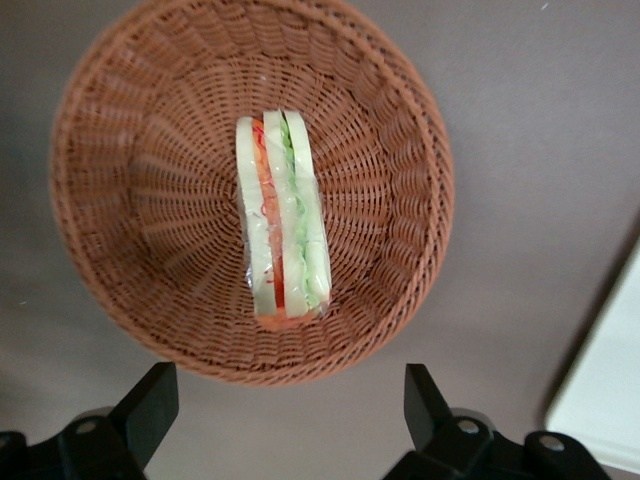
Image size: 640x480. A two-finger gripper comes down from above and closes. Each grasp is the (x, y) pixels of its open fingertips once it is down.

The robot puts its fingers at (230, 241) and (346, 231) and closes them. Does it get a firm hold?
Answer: Yes

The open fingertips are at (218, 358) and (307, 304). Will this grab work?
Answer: No

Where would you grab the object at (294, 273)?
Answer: [[237, 220], [338, 206]]

